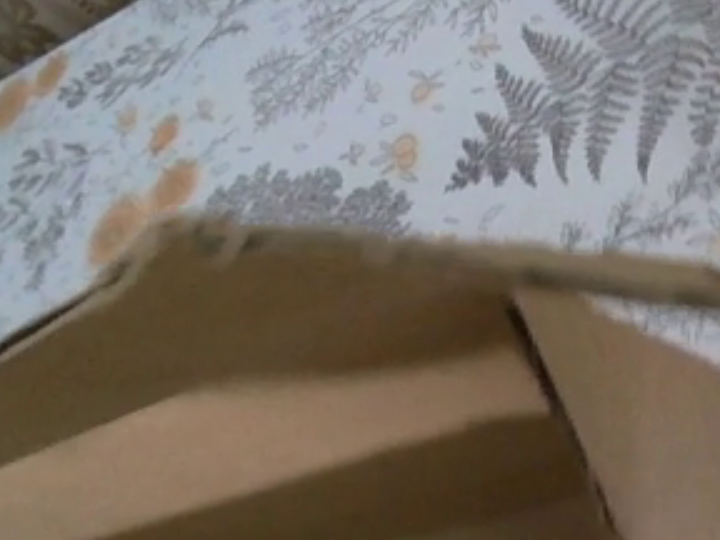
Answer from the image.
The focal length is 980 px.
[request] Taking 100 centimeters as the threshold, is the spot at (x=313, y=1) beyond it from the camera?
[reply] Nope
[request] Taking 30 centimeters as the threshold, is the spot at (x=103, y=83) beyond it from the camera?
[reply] Yep
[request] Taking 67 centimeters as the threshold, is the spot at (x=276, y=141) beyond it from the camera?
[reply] Nope
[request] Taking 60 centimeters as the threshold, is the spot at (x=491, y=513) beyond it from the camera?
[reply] Nope
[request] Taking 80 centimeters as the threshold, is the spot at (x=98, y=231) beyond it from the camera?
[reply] Nope
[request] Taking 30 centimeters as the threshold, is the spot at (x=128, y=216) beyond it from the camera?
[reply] Yep
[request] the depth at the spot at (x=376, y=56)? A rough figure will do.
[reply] Approx. 43 centimeters
